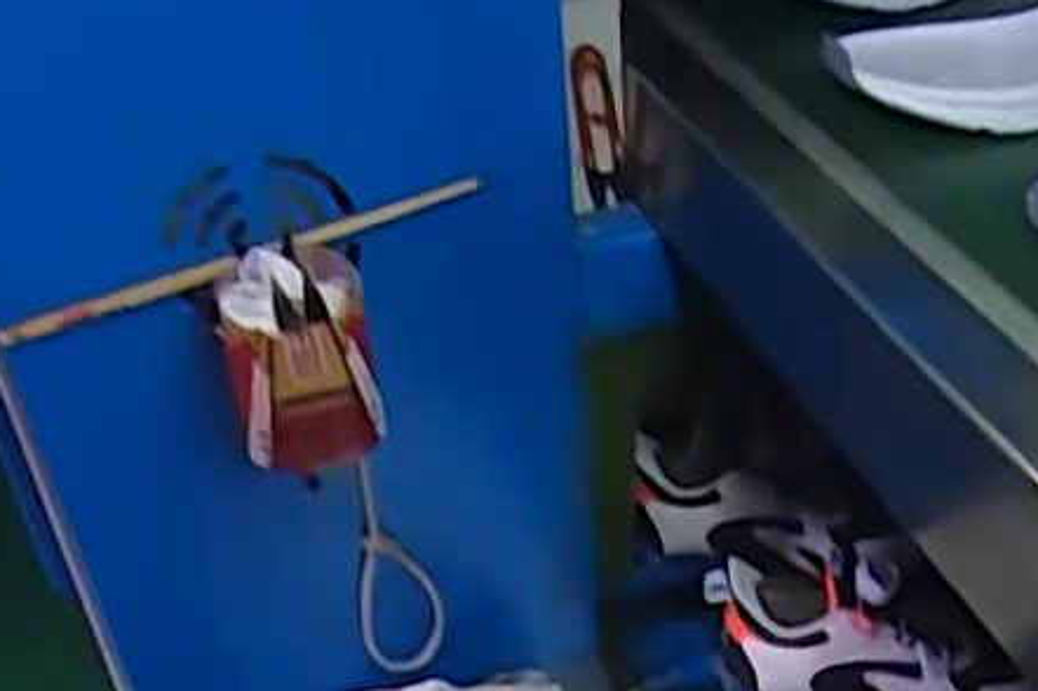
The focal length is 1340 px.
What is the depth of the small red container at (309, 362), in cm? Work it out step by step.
Edges: (267, 246), (312, 478)
Physical size ≈ 11.0 cm
Size in the image = √((312 − 267)² + (478 − 246)²) = 236 px
Depth = focal length × physical size ÷ size in the image = 1340 × 11.0 ÷ 236 = 62.5 cm
